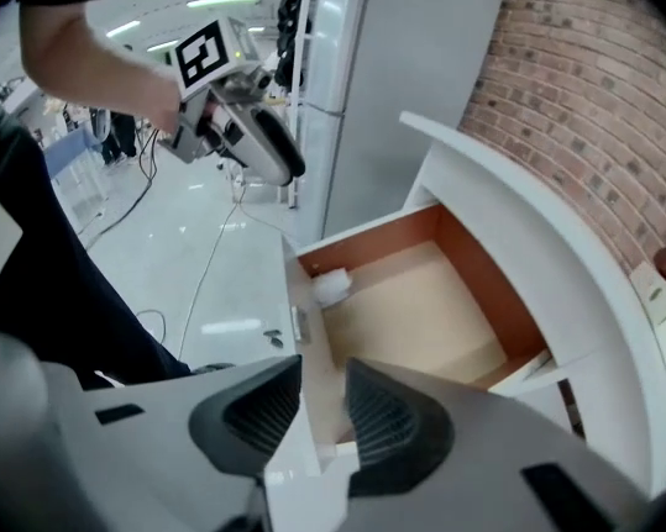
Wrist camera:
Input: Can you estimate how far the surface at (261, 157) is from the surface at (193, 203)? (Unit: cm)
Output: Straight-line distance, the surface at (193, 203) to the surface at (261, 157): 146.9 centimeters.
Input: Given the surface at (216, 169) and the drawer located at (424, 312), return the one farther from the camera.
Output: Of the surface at (216, 169) and the drawer located at (424, 312), the one farther from the camera is the surface at (216, 169).
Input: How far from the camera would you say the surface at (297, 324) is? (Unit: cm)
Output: The estimated depth of the surface at (297, 324) from the camera is 20.1 centimeters.
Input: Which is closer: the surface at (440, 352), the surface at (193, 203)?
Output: When the surface at (440, 352) and the surface at (193, 203) are compared by distance to the camera, the closer is the surface at (440, 352).
